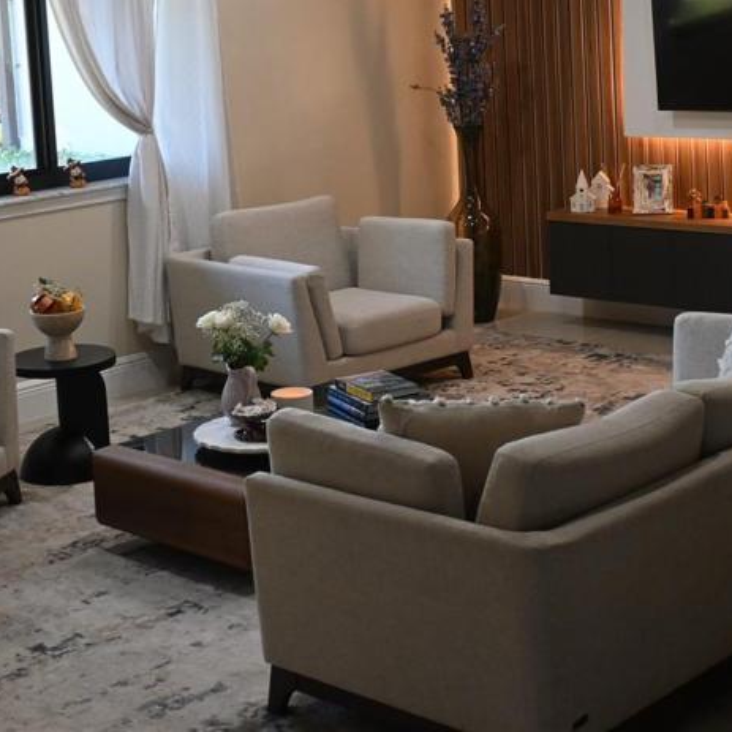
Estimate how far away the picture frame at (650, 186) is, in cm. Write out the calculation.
Opposite edges: (652, 164), (652, 214)
Real size ≈ 22.8 cm
Size in the image = 214 - 164 = 50 px
Focal length ≈ 1610 px
Depth = focal length · real size / size in the image = 1610 · 22.8 / 50 = 734.2 cm
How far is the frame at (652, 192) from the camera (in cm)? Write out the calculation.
Opposite edges: (652, 164), (652, 214)
Real size ≈ 22.8 cm
Size in the image = 214 - 164 = 50 px
Depth = focal length · real size / size in the image = 1610 · 22.8 / 50 = 734.2 cm
